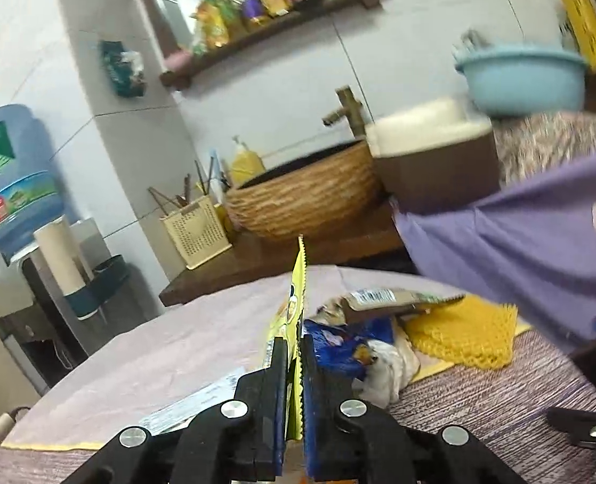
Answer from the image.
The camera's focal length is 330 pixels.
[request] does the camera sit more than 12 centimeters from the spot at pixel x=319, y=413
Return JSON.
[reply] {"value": false}
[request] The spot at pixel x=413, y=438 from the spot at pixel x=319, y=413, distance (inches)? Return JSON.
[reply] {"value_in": 1.0}
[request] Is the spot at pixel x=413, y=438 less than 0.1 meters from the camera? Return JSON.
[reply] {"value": true}
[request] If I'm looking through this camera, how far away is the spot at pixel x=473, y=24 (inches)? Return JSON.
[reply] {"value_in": 29.0}
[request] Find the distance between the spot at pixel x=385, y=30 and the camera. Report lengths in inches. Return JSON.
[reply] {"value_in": 32.0}
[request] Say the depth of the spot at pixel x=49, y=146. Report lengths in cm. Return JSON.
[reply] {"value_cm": 72.2}
